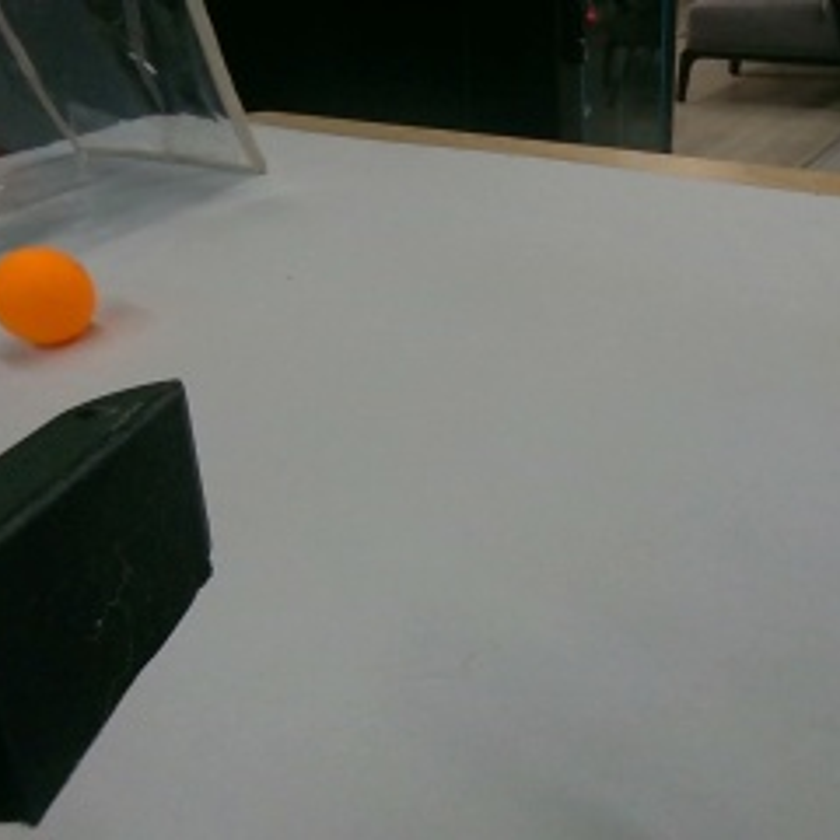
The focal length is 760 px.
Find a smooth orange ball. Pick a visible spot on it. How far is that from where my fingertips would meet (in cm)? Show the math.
Where the fingertips would meet: at (584, 464), depth: about 11.2 cm
Smooth orange ball: at (36, 288), depth: about 30.9 cm
Ahead = object depth - fingertip depth = 30.9 - 11.2 = 19.7 cm
Right of the fingertips: about -20.8 cm
Down from the fingertips: about -6.0 cm
Straight-line distance = sqrt(ahead^2 + right^2 + down^2) = sqrt(19.7^2 + (-20.8)^2 + (-6.0)^2) = 29.3 cm
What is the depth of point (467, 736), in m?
0.161
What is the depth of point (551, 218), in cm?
40.6
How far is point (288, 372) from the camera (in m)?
0.293
